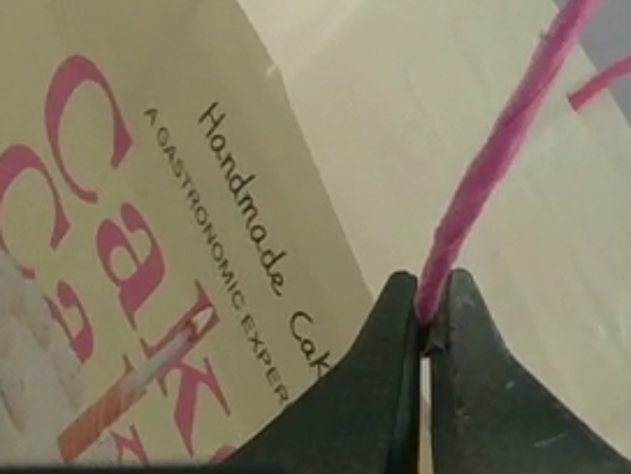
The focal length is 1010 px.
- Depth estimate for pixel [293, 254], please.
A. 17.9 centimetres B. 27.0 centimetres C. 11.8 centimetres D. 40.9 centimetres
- A
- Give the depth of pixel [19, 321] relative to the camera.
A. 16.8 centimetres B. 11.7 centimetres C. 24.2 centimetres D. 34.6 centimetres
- C
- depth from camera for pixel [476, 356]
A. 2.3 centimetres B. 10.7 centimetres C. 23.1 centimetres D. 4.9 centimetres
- B
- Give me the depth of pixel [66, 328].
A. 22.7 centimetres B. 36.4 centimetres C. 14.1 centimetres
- A
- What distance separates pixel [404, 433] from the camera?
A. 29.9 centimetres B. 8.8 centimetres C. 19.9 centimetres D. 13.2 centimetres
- B
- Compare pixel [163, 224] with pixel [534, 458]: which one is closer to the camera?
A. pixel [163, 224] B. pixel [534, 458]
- B
